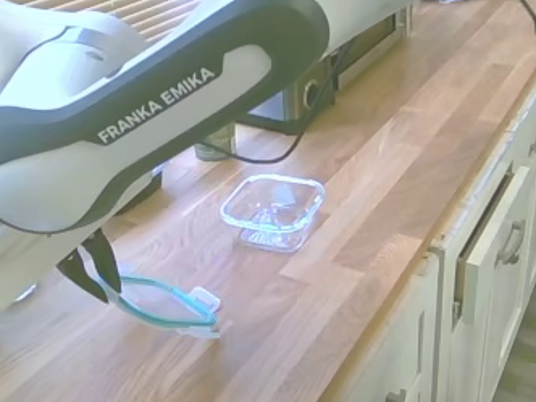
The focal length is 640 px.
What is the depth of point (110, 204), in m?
0.417
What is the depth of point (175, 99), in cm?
36.6
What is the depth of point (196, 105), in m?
0.371
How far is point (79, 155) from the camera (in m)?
0.384
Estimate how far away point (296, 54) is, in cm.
35.8
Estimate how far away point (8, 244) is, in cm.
55.1
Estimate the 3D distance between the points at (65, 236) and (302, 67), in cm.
34.3
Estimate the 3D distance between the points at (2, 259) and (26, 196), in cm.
19.6
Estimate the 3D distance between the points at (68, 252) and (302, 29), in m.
0.383
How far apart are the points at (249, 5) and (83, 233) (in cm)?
35.9
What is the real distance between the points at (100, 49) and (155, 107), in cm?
11.4
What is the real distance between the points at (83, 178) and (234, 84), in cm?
11.4
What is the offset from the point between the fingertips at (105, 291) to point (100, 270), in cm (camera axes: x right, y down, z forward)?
0.4, -2.9, -3.0
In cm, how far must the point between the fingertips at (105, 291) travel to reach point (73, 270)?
7.1
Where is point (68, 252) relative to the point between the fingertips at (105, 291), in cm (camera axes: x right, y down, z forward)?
-1.4, -5.5, -7.1
